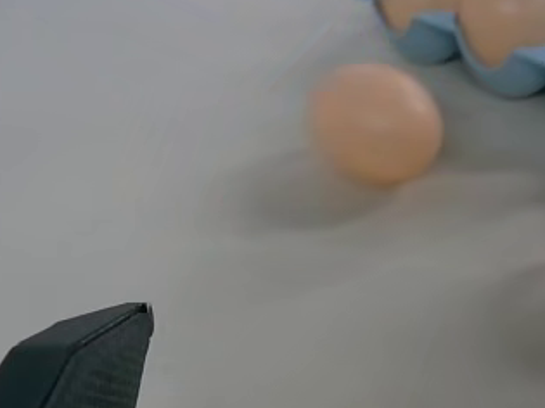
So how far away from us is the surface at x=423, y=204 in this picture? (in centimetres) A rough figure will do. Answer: 22 cm, roughly.
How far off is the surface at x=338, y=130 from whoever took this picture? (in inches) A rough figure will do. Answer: That's 9 in.
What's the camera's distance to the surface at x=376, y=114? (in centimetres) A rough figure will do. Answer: Somewhere near 22 cm.
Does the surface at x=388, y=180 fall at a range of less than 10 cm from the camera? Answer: No
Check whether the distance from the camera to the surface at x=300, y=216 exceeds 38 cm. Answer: No
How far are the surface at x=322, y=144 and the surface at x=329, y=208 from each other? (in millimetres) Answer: Best guess: 21 mm.
